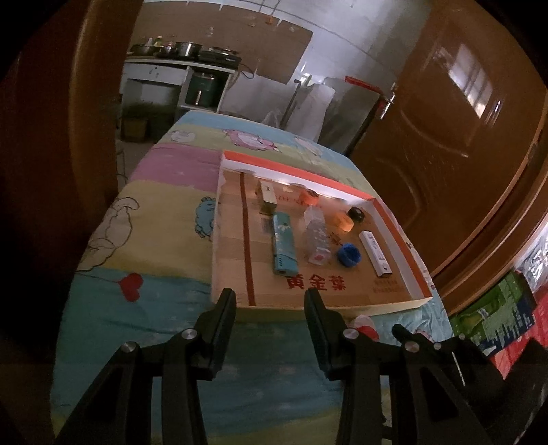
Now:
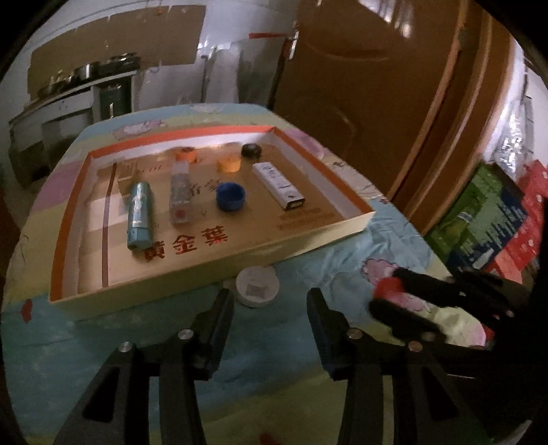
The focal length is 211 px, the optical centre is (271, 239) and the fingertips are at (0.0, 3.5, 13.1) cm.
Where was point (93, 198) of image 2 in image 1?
[223, 200]
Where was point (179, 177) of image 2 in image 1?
[319, 224]
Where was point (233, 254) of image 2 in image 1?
[356, 307]
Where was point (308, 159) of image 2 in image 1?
[395, 237]
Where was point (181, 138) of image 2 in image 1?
[303, 178]
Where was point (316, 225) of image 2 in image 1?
[398, 298]
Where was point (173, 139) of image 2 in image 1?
[297, 176]
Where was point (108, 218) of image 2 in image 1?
[248, 232]
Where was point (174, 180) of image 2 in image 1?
[315, 225]
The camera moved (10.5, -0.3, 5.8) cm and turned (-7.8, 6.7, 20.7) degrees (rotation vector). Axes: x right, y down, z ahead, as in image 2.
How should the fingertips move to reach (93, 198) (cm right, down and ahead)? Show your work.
Same point in image 1: (223, 200)
Lens distortion: too large to triangulate
Estimated depth: about 17.6 cm
Right of the camera: about -20.8 cm
Down from the camera: about -4.8 cm
From the fingertips = (right, down, depth) - fingertips = (-20.8, -4.8, 17.6) - (0.0, 3.5, 13.1) = (-20.8, -8.3, 4.5) cm
Would closing now pinch that exact spot? no
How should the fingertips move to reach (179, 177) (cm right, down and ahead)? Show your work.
Same point in image 1: (319, 224)
Lens distortion: too large to triangulate
Estimated depth: about 19.1 cm
Right of the camera: about -9.2 cm
Down from the camera: about -6.2 cm
From the fingertips = (right, down, depth) - fingertips = (-9.2, -6.2, 19.1) - (0.0, 3.5, 13.1) = (-9.2, -9.7, 6.0) cm
Would closing now pinch that exact spot? no
